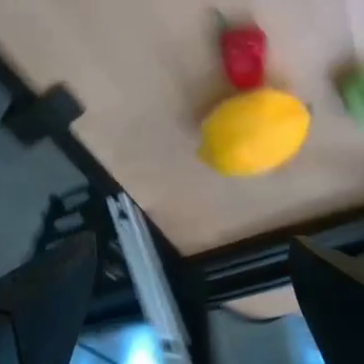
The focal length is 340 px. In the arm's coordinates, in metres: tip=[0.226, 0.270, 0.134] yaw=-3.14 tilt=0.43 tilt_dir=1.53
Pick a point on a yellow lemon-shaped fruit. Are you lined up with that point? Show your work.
Yellow lemon-shaped fruit: at (253, 130)
Spot straight below the gripper: (188, 59)
Gap right in the image ≈ 0.037 m
Gap up in the image ≈ -0.021 m
Image right, in the arm's axes = (cos(yaw), sin(yaw)) = (cos(-3.14), sin(-3.14)) = (-1.000, -0.002)
Image up, in the arm's axes = (-sin(yaw), cos(yaw)) = (0.002, -1.000)
Move = gap right × image right + gap up × image up = 0.037 × (-1.000, -0.002) + (-0.021) × (0.002, -1.000) = (-0.037, 0.021) m
Target = tip + move = (0.226, 0.270) + (-0.037, 0.021) = (0.189, 0.291) m
Distance to move = √((-0.037)² + 0.021²) = 0.043 m
Lined up (within 0.02 m)? 0.043 ≥ 0.02, so no
